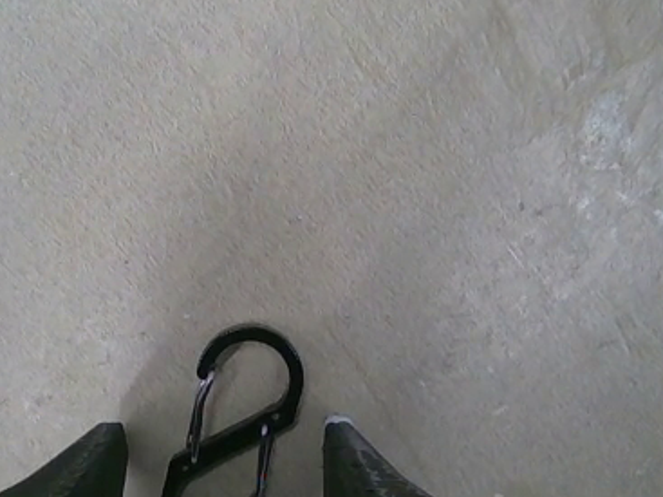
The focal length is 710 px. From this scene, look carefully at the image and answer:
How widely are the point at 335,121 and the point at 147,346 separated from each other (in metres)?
0.06

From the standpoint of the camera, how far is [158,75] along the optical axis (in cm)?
14.1

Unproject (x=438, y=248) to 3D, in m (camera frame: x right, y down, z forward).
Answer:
(0.022, 0.000, 0.148)

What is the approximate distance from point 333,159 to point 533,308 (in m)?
0.05

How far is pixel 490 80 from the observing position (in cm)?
14.6

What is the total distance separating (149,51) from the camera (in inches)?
5.54

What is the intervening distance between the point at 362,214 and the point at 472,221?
23 millimetres

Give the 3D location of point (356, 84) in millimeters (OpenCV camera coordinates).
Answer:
(5, -32, 144)

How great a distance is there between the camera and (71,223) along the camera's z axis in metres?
0.14

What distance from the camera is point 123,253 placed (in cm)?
14.4

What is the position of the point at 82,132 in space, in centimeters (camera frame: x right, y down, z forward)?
(-5.1, -2.3, 14.1)

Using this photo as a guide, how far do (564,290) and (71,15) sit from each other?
114mm

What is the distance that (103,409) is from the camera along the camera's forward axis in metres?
0.15

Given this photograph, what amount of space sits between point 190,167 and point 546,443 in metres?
0.10

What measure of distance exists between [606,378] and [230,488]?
84mm

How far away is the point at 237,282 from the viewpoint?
0.15 m

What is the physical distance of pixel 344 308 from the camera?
148 mm

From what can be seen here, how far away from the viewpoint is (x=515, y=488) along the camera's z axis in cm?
15.4
